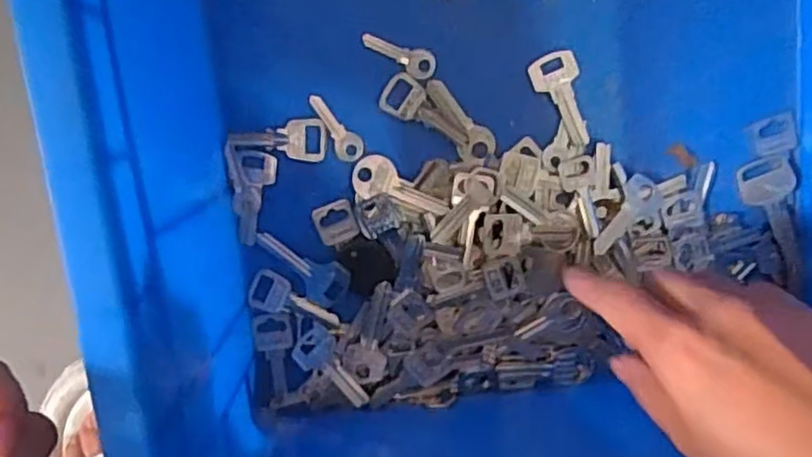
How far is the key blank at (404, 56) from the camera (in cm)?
34.9
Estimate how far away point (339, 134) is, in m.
0.354
